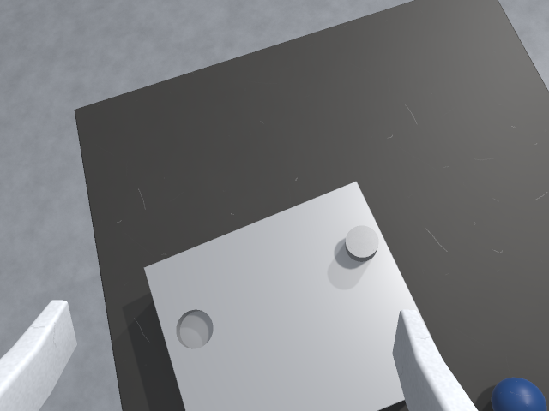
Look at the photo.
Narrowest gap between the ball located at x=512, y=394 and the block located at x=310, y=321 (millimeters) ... 46
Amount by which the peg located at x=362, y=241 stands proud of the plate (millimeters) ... 18
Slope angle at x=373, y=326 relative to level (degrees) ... 0
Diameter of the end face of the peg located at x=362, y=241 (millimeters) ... 27
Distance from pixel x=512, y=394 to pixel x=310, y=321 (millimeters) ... 179
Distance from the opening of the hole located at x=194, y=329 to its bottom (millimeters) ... 11
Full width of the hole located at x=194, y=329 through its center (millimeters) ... 33
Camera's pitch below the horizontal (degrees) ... 70
